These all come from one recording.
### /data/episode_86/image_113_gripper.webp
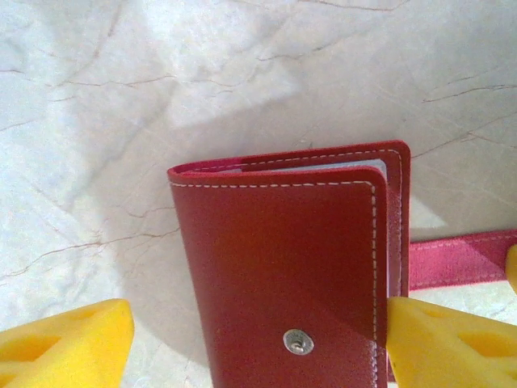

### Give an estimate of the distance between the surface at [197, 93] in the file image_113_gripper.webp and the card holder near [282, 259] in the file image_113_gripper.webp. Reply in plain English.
Roughly 6.3 centimetres.

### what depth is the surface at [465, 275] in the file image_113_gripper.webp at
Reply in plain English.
I'd estimate 12.6 centimetres.

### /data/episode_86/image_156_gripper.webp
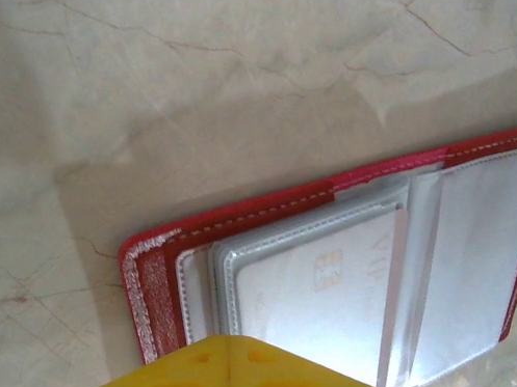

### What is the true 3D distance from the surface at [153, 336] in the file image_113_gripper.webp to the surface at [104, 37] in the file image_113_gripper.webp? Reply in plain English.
approx 12.1 centimetres

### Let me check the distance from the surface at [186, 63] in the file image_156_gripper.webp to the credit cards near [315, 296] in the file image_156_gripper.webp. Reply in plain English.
Straight line: 7.1 centimetres.

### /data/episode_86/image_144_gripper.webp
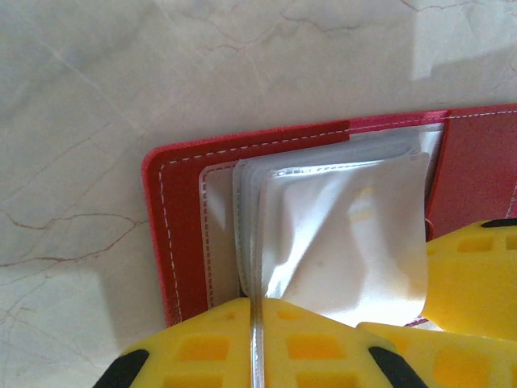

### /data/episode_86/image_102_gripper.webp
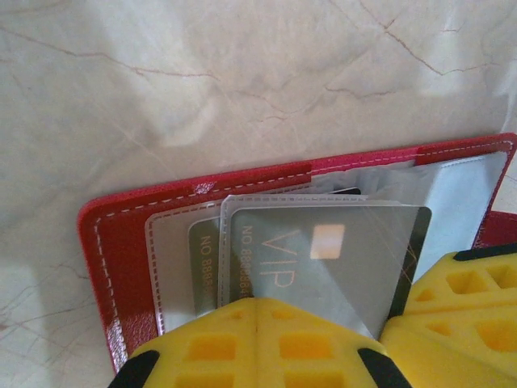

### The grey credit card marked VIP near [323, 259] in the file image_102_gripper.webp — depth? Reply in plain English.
Around 9.1 centimetres.

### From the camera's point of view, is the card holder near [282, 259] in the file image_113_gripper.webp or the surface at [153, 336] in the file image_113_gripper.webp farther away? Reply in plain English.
The surface at [153, 336] in the file image_113_gripper.webp, by depth.

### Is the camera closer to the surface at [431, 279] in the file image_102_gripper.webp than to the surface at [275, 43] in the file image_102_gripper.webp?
No

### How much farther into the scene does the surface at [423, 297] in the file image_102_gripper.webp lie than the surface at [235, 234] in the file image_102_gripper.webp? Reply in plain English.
By about 2.0 centimetres.

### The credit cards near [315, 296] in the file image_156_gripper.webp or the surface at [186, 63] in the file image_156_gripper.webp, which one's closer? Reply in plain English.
Looks like the surface at [186, 63] in the file image_156_gripper.webp.

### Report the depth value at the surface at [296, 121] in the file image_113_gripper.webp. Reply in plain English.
11.1 centimetres from the camera.

